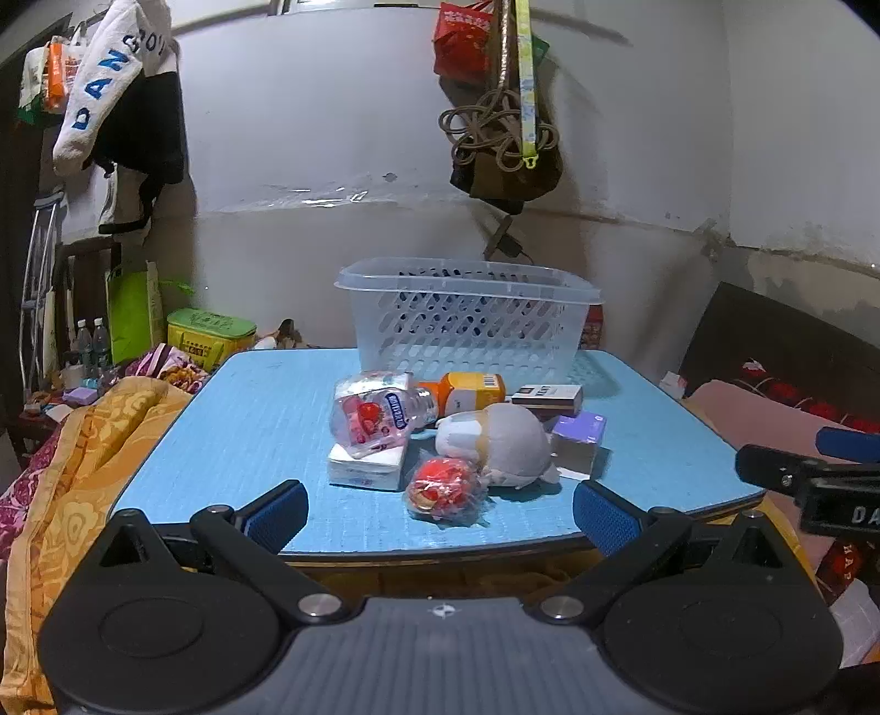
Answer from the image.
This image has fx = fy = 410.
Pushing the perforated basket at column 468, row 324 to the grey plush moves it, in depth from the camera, closer
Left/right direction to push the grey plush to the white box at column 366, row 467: left.
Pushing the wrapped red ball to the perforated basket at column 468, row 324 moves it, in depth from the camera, farther
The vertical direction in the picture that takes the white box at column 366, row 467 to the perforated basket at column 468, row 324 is up.
